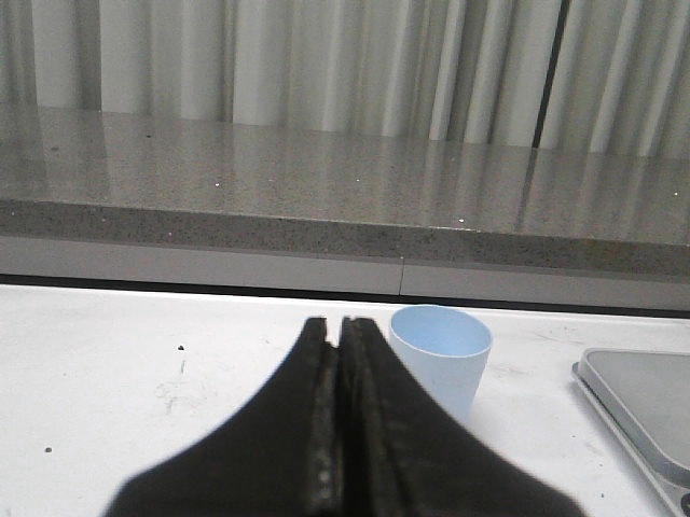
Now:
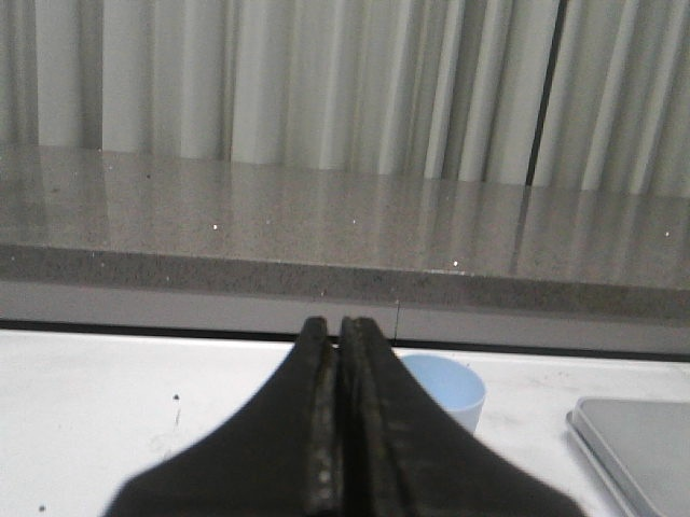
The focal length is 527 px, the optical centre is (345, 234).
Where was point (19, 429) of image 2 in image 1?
[23, 377]
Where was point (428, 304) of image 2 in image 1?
[433, 260]
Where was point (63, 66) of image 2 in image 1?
[59, 24]
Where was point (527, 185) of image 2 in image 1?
[534, 148]
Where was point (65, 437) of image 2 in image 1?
[69, 385]
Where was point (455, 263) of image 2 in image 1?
[461, 220]
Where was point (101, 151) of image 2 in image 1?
[101, 112]
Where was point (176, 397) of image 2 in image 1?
[181, 348]
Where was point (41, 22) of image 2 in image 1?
out of view
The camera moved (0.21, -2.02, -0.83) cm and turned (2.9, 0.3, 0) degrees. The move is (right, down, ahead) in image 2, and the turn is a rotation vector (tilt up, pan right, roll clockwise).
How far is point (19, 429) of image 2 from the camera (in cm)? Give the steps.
In image 1: (23, 377)
Lens distortion: small
Corrected for the turn = (23, 377) rotated by (-2.9, -0.3, 0) degrees = (14, 407)
Disparity in y = 407 - 429 = -22 px
Pixels from centre = 407 - 234 = 173 px
Depth = (focal length * move down - pixels from centre * move ahead) / disparity = (527 * (-2.02) - 173 * (-0.83)) / (-22) = (-1064.54 - (-143.59)) / (-22) = -920.95 / (-22) = 41.9 cm
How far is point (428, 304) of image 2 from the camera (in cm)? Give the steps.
In image 1: (433, 260)
Lens distortion: small
Corrected for the turn = (433, 260) rotated by (-2.9, -0.3, 0) degrees = (430, 287)
Disparity in y = 287 - 304 = -17 px
Pixels from centre = 287 - 234 = 53 px
Depth = (focal length * move down - pixels from centre * move ahead) / disparity = (527 * (-2.02) - 53 * (-0.83)) / (-17) = (-1064.54 - (-43.99)) / (-17) = -1020.55 / (-17) = 60.0 cm
